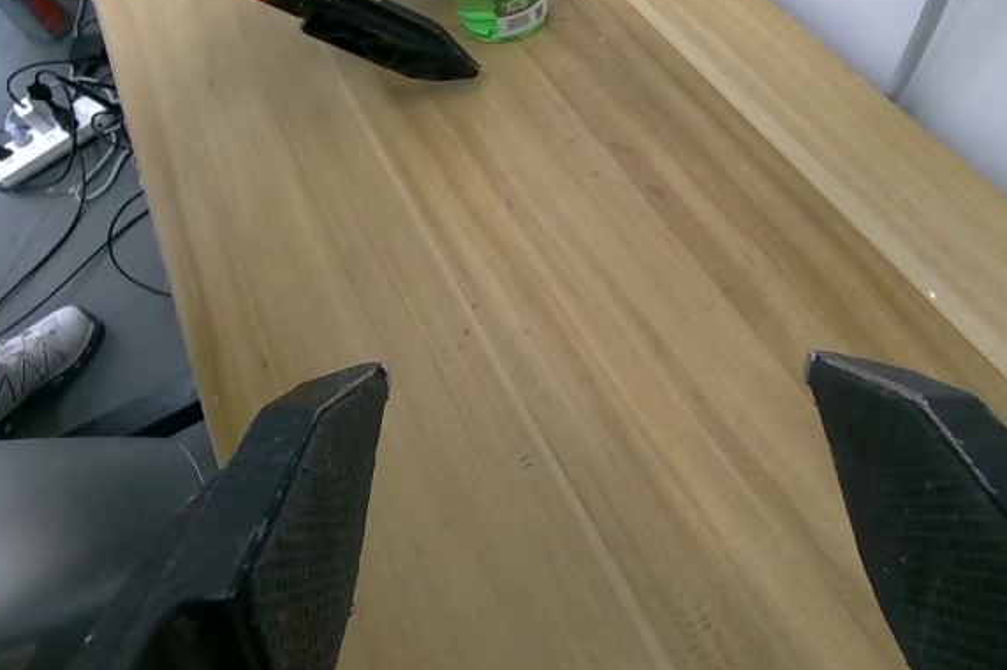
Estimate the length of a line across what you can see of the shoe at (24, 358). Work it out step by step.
Actual size ≈ 8.2 cm
Edge pixels: (10, 338), (46, 388)
Size in pixels = √((46 − 10)² + (388 − 338)²) = 62 px
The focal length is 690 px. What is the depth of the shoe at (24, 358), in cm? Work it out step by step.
Depth = focal length × actual size ÷ size in pixels = 690 × 8.2 ÷ 62 = 91.3 cm
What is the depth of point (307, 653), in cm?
6.7
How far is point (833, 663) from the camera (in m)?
0.195
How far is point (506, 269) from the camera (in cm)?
27.5
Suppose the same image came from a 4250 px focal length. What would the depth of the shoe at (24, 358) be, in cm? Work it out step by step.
Depth = focal length × actual size ÷ size in pixels = 4250 × 8.2 ÷ 62 = 562.1 cm
